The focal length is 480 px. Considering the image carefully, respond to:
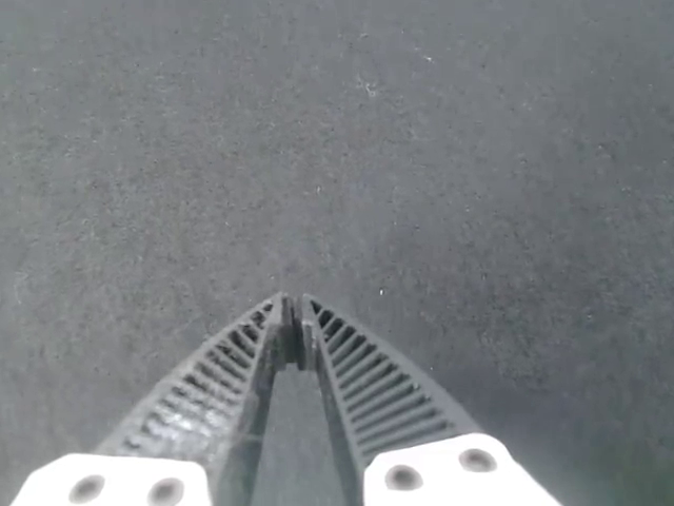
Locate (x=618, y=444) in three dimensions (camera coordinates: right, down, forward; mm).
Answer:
(88, 61, 147)

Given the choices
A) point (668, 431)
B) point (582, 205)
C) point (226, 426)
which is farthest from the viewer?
point (582, 205)

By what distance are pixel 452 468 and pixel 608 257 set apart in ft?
0.399

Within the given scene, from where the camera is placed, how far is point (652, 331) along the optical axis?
155 mm

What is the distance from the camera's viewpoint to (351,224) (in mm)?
183

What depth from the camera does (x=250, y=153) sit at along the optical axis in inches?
7.81

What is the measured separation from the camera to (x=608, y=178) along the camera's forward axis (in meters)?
0.173

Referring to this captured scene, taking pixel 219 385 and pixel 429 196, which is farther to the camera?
pixel 429 196

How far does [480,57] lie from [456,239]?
3.14 inches

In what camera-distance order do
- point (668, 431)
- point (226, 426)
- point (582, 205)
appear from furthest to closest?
1. point (582, 205)
2. point (668, 431)
3. point (226, 426)

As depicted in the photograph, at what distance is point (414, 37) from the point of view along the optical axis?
20.5 centimetres

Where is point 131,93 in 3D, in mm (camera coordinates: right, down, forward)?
(-90, -69, 217)

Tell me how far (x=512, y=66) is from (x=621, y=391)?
0.415 ft

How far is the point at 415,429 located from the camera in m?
0.085

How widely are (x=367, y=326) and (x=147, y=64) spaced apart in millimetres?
156

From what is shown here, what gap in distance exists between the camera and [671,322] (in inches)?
6.11

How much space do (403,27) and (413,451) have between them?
0.182m

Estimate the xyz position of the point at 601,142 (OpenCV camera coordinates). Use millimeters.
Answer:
(100, -38, 178)

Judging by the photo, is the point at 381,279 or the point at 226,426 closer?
the point at 226,426

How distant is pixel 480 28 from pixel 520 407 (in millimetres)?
150

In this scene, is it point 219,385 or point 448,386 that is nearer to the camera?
point 219,385

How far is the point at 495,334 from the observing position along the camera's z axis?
0.531ft

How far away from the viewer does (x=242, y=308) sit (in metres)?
0.178
